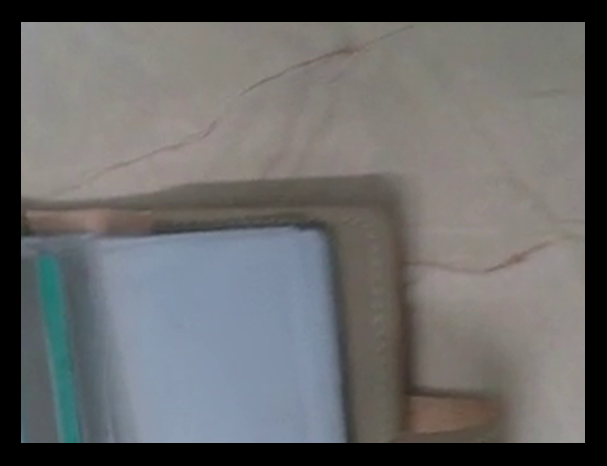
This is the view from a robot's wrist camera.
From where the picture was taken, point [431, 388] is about 17.6 cm away.
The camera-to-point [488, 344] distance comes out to 16.9 cm.
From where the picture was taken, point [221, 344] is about 18.6 cm away.
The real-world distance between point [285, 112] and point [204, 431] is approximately 7.5 cm.
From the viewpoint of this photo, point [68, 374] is 20.6 cm away.
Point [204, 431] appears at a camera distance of 19.1 cm.
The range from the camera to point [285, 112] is 18.3 cm.
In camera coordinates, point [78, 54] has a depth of 20.5 cm.
